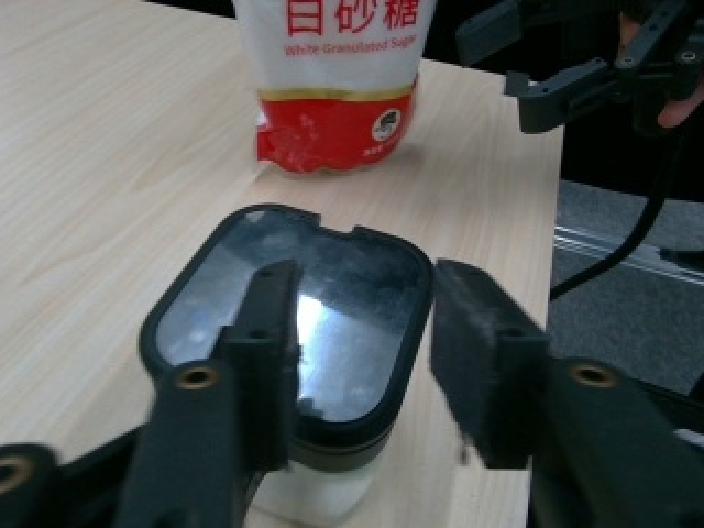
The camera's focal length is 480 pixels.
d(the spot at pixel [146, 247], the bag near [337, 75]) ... 14 cm
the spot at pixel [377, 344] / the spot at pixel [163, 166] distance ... 24 cm
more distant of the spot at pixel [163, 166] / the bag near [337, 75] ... The spot at pixel [163, 166]
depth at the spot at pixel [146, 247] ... 27 cm
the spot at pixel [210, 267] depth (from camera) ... 15 cm
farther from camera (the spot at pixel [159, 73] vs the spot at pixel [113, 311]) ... The spot at pixel [159, 73]
